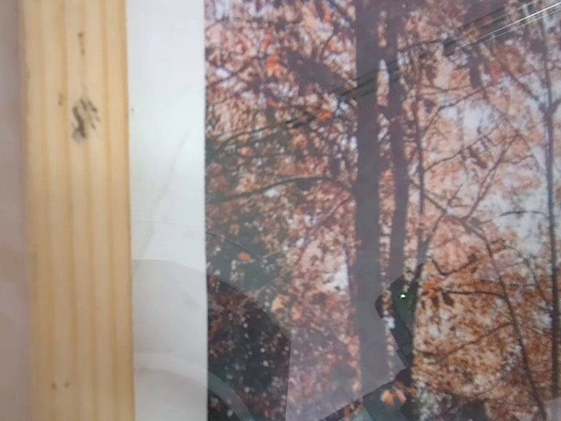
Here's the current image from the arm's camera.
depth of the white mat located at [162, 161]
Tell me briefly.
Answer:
10.7 cm or so.
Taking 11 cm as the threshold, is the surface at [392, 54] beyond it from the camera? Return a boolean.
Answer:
true
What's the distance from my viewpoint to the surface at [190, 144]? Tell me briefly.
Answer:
Maybe 11.2 cm.
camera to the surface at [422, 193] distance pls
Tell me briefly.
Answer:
Maybe 15.8 cm.
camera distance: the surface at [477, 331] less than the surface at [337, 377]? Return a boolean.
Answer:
false
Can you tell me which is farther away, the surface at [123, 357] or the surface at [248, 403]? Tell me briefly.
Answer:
The surface at [248, 403] is further.
